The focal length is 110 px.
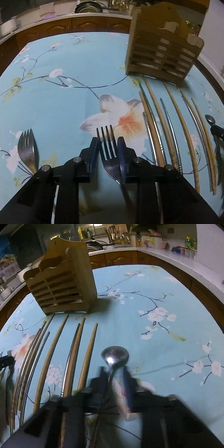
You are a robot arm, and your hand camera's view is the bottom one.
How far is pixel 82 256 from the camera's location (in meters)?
0.148

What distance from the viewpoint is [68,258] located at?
4.88 inches

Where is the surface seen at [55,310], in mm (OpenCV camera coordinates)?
(-135, -63, 225)

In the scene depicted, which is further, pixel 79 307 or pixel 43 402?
pixel 79 307

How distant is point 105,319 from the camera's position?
18.9cm

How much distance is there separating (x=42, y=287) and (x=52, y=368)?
0.170 meters

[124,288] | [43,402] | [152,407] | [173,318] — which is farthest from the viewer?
[124,288]

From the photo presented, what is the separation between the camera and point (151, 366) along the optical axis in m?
0.122

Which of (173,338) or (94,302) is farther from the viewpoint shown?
(94,302)

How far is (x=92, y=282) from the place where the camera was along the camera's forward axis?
0.206m

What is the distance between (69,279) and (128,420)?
0.220 metres

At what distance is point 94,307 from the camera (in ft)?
0.724

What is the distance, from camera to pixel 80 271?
15.5 cm

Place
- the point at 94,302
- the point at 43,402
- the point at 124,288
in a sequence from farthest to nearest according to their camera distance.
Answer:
1. the point at 124,288
2. the point at 94,302
3. the point at 43,402

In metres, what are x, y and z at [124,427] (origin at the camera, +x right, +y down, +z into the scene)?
(0.013, 0.097, 0.080)

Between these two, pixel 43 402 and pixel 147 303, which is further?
pixel 147 303

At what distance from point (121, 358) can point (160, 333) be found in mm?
74

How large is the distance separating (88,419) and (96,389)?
0.051 metres

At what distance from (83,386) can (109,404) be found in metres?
0.039

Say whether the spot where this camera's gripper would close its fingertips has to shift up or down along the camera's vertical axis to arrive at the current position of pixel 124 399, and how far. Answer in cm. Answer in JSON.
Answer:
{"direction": "down", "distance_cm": 2.6}

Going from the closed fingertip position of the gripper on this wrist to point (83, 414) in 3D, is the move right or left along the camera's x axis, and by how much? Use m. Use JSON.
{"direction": "left", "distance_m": 0.020}

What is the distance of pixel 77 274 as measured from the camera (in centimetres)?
15.2

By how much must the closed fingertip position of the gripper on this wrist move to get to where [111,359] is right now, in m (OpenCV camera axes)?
(-0.003, -0.015, 0.004)

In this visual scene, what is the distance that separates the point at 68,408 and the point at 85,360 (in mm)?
86

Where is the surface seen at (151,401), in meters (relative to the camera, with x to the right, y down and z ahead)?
(0.029, 0.048, 0.063)

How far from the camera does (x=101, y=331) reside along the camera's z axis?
0.564 feet

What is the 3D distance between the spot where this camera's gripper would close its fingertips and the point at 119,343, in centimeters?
4.2
